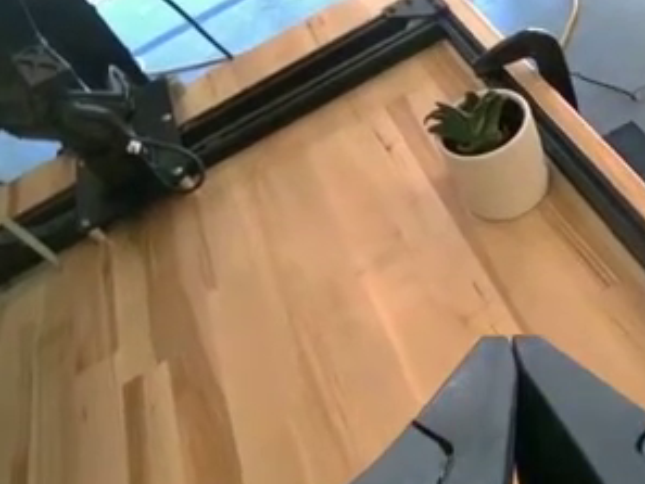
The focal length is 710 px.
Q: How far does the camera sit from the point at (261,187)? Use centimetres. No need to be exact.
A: 72 centimetres.
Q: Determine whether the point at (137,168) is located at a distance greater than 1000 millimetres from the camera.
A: Nope.
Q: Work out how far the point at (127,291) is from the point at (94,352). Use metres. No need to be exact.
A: 0.07 metres.
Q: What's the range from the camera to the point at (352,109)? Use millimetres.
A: 733 millimetres.
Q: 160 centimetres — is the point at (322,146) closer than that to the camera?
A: Yep.
